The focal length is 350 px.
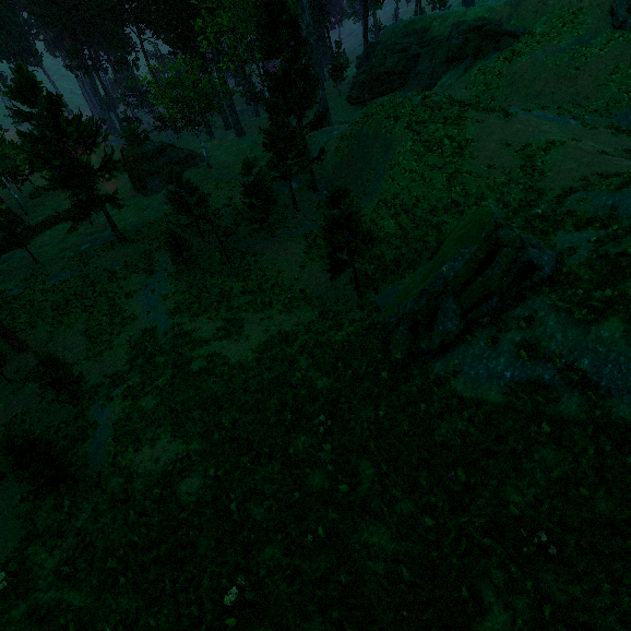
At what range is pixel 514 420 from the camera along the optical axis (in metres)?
9.33

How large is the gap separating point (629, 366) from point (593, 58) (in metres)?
27.6

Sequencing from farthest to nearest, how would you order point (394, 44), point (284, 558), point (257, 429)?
point (394, 44), point (257, 429), point (284, 558)

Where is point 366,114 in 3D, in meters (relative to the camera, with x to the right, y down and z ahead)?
(4.44, -17.69, 30.25)

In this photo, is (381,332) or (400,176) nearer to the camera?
(381,332)

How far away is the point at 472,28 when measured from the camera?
1221 inches

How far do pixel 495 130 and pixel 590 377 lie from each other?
1982cm

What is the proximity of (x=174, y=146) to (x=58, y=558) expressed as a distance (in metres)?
43.5

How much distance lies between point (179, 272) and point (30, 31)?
8786 centimetres

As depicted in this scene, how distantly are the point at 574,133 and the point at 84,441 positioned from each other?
3177 centimetres

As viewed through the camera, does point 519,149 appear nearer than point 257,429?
No

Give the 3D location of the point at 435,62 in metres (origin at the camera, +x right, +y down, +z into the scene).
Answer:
(12.25, -25.95, 35.26)

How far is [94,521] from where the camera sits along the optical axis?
39.5 ft

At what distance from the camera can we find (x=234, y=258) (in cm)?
2594

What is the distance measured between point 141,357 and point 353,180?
22.9 metres

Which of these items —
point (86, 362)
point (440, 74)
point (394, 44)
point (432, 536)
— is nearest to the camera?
point (432, 536)

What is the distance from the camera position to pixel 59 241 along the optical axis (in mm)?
35964

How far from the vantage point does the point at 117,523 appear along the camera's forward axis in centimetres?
1142

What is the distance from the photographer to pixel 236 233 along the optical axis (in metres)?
28.9

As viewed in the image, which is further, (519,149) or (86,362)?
(86,362)

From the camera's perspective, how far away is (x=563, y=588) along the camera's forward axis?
6.42 metres

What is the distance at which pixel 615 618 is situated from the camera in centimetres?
589

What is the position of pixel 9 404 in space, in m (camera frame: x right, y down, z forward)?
(-17.60, 5.08, 20.24)
